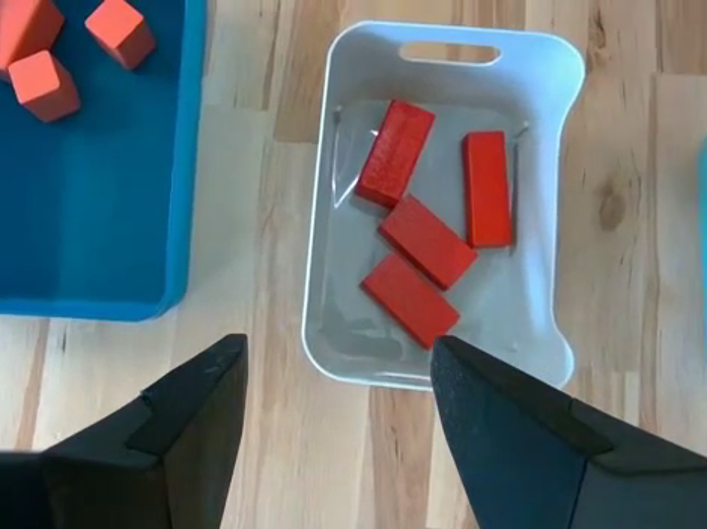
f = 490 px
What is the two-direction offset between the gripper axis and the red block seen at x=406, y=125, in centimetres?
right by 5.3 centimeters, up by 4.0 centimeters
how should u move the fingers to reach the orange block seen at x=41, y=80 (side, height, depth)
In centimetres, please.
left by 18.3 centimeters, up by 6.7 centimeters, forward by 24.3 centimeters
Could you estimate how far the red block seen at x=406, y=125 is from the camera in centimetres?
30.5 centimeters
